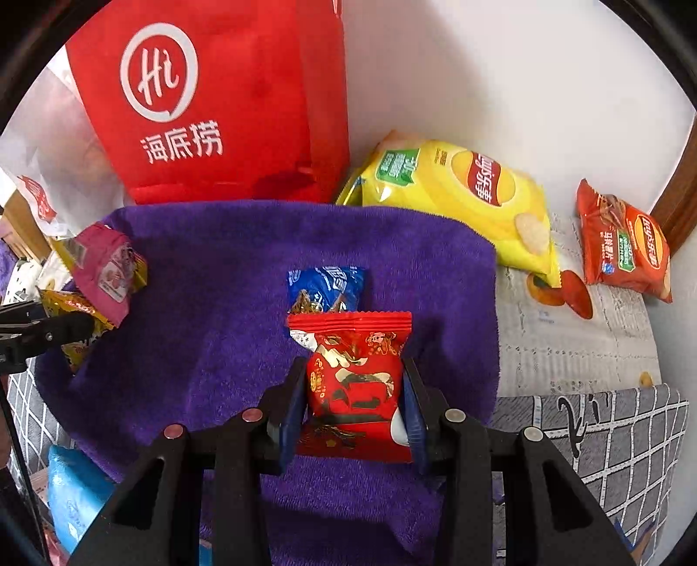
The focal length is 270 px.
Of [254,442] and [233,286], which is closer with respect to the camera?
[254,442]

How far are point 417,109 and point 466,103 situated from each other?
0.049 m

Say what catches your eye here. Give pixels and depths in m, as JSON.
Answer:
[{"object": "red packet", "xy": [355, 383], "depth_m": 0.090}]

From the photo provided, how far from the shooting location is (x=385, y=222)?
0.171 meters

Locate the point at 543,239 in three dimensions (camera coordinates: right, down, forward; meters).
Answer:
(0.151, -0.046, 0.172)

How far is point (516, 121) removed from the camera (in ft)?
0.613

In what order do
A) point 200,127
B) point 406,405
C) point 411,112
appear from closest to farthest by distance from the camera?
point 406,405 → point 200,127 → point 411,112

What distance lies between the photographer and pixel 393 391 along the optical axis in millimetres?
90

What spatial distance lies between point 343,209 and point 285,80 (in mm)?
94

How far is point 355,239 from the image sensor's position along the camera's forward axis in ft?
0.584

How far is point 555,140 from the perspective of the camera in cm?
18.6

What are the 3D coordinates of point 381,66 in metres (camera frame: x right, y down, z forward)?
(0.025, -0.205, 0.174)

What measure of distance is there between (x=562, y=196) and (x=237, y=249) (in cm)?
35.5

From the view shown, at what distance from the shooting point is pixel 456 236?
15.5 cm

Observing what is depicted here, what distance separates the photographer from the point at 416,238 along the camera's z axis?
0.165 m

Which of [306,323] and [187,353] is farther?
[187,353]

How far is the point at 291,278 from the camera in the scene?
17.1cm

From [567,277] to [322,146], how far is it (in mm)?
239
